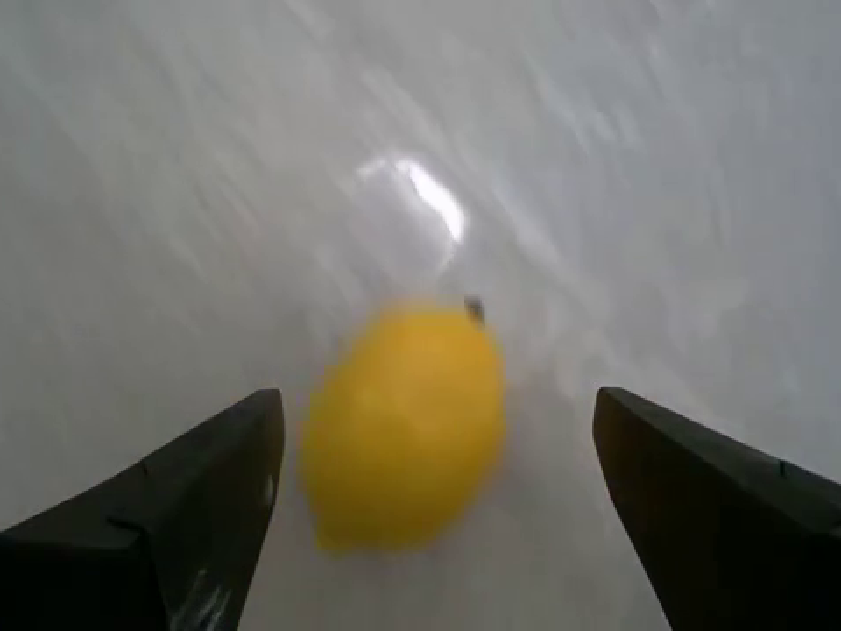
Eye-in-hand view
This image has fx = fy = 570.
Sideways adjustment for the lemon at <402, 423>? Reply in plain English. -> Should be 0.7 centimetres left.
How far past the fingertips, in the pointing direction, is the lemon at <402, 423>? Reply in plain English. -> 3.1 centimetres in the pointing direction.
